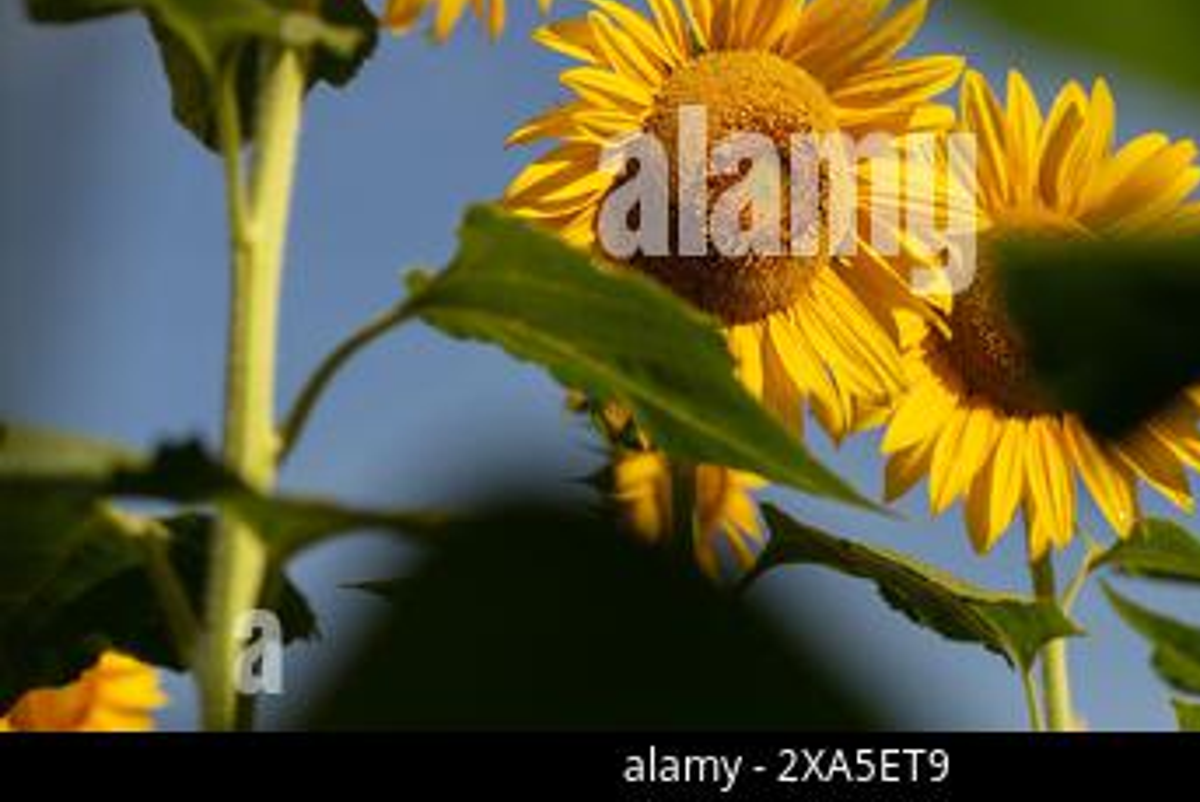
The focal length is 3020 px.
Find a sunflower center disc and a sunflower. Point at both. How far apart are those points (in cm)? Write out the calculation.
Sunflower center disc: pixel (697, 194), depth ≈ 107.1 cm
Sunflower: pixel (771, 99), depth ≈ 109.3 cm
Gap in the image plane ≈ 4.3 cm
Depth gap = 109.3 - 107.1 = 2.2 cm
Total distance = √(gap in the image plane² + depth gap²) = √(4.3² + 2.2²) = 4.8 cm
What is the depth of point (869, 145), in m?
1.071
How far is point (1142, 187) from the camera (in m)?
1.145
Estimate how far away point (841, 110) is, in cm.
109.7
